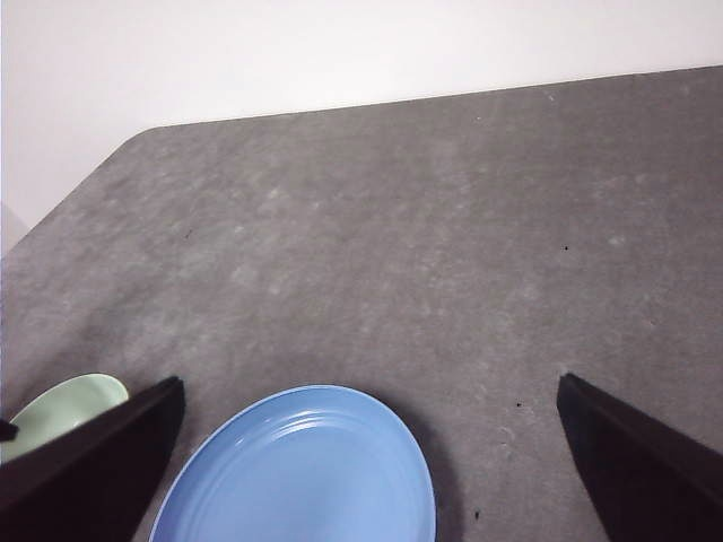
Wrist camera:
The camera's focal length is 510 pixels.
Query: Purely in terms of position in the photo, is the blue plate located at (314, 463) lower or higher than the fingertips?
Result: lower
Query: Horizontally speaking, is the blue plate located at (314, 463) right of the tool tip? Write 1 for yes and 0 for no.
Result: 0
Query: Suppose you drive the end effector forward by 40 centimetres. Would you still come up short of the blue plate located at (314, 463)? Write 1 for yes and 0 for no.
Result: 0
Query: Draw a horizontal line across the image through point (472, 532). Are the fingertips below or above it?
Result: above
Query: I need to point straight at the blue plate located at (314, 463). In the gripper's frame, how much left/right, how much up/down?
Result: left 4.2 centimetres; down 19.8 centimetres
